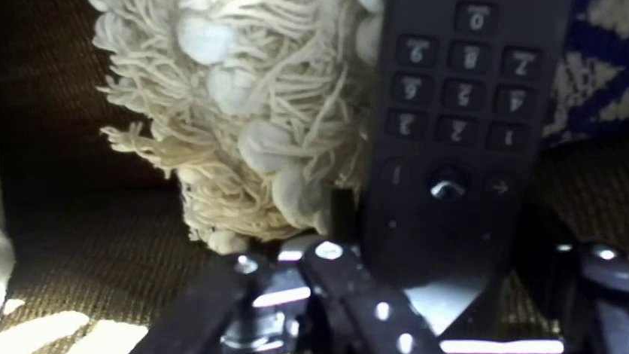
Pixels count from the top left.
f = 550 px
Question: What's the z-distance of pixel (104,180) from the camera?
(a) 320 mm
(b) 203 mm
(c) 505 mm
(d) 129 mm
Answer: a

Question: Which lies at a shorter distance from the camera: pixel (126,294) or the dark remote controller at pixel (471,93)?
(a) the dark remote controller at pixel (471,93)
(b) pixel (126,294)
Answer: a

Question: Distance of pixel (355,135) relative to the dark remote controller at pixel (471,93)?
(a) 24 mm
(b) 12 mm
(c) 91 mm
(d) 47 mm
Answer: d

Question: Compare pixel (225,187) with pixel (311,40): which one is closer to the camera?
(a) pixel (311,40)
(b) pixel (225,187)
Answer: a

